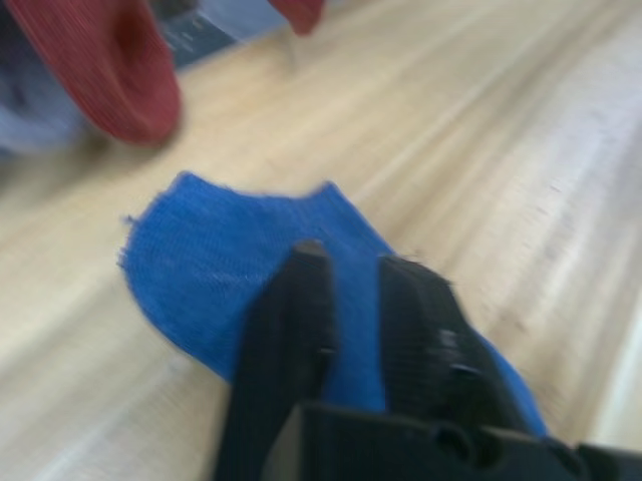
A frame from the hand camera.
the surface at (301, 92) observed depth - 21.6 centimeters
depth at the surface at (283, 339) - 6.6 centimeters
more distant: the surface at (577, 200) or the surface at (343, 224) - The surface at (577, 200)
the surface at (281, 127) range from camera - 20.2 centimeters
the surface at (591, 79) depth (from camera) - 23.5 centimeters
the surface at (65, 428) range from camera - 12.6 centimeters
the surface at (343, 224) ↔ the surface at (283, 339) distance - 9.5 centimeters
